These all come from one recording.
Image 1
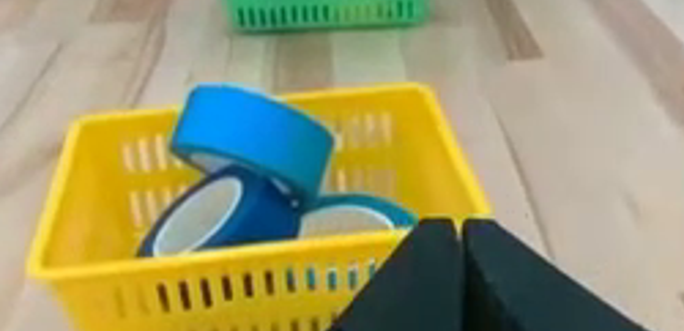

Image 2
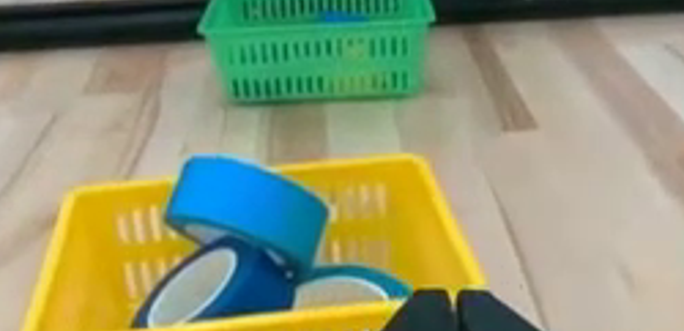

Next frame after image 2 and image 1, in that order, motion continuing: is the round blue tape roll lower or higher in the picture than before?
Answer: higher
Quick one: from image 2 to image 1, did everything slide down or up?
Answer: up
